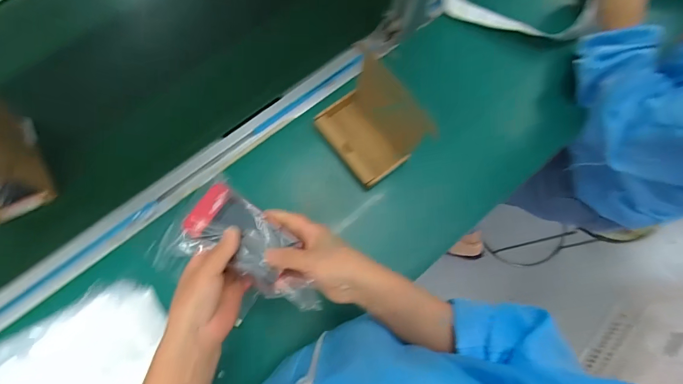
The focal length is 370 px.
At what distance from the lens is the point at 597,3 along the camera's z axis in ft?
2.008

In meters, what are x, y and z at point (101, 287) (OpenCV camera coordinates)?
(-0.324, 0.128, 0.498)

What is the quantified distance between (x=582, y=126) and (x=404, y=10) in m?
0.344

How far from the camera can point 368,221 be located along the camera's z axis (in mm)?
565

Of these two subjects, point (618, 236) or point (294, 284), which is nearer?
point (294, 284)

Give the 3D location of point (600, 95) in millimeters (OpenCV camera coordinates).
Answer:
(397, -148, 568)

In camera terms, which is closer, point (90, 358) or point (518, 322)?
point (518, 322)

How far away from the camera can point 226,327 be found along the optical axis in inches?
14.17

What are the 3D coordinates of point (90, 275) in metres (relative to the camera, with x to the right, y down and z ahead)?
(-0.343, 0.114, 0.505)

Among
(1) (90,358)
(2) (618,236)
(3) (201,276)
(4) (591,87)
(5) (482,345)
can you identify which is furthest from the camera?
(2) (618,236)

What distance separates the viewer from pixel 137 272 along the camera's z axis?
0.503 m

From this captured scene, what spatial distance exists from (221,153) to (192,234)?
0.199 m

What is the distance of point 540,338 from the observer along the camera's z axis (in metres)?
0.332

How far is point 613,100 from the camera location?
0.550m

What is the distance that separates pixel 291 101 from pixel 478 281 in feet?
3.476

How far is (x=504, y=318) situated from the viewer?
34.5cm

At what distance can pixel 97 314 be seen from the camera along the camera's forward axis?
48.5 cm

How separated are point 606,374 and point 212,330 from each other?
1.444 m

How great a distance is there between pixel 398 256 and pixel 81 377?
447mm

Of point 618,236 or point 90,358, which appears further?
point 618,236

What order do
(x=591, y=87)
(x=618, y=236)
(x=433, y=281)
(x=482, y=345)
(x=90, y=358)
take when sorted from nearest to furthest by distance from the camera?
(x=482, y=345), (x=90, y=358), (x=591, y=87), (x=618, y=236), (x=433, y=281)

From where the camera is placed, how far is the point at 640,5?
1.909 feet

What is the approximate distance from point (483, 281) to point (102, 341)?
3.975ft
